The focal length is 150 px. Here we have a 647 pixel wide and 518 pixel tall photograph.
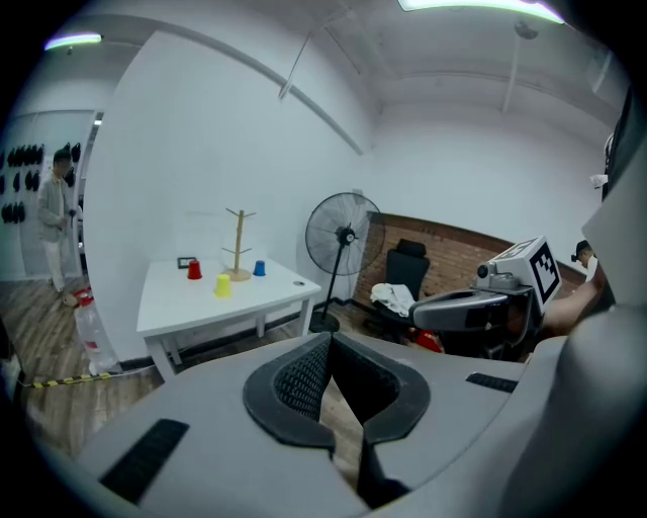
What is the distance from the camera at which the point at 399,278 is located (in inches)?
66.21

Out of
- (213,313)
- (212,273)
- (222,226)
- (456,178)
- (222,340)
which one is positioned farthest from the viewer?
(456,178)

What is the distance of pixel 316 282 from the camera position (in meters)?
1.839

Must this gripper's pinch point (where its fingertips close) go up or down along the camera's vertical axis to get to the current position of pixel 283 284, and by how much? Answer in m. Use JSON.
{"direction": "down", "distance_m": 0.085}

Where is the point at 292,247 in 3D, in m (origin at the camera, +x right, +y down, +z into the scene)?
(-0.316, -0.108, 1.400)

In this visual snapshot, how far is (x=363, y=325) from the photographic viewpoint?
1897mm

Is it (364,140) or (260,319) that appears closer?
(260,319)

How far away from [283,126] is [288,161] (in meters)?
0.279

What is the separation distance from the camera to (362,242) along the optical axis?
1.611 meters

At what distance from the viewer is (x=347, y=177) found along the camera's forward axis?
5.597 ft

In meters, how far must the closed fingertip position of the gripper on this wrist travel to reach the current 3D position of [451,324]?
0.109

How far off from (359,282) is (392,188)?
141.4 cm

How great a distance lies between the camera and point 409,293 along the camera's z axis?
149.8 cm

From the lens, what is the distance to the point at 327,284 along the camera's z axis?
2.022 metres

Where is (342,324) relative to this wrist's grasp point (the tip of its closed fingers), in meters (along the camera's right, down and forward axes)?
(0.192, 0.786, 1.756)

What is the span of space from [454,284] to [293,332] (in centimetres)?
191.4

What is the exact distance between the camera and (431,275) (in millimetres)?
1669

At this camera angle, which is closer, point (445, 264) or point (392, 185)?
point (445, 264)

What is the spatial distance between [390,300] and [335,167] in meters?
1.529

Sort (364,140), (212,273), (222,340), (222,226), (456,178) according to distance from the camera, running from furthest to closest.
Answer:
(364,140)
(456,178)
(222,340)
(222,226)
(212,273)

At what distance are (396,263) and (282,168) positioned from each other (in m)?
1.531

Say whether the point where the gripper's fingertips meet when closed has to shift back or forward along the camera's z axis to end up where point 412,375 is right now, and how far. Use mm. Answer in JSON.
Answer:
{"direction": "back", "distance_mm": 61}

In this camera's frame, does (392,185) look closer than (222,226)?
No

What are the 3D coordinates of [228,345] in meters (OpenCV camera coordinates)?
(-0.826, 0.734, 1.064)

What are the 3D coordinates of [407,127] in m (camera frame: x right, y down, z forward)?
(1.068, -1.725, 1.499)

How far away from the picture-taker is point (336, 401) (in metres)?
0.869

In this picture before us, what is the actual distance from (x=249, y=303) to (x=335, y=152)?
5.333 ft
